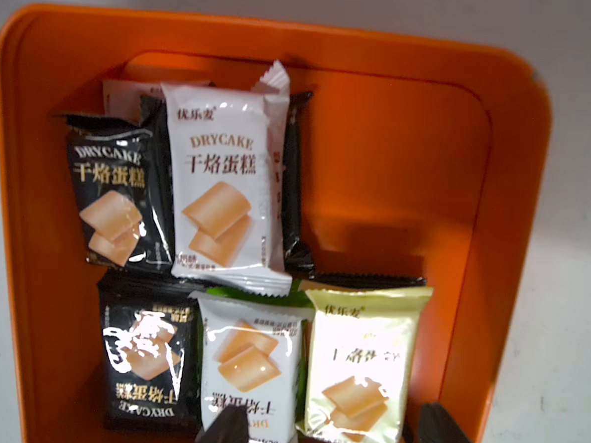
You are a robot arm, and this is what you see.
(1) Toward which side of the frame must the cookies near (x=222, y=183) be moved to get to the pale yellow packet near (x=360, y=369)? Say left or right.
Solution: right
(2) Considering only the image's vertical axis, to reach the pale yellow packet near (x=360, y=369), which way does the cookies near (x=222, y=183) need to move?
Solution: down
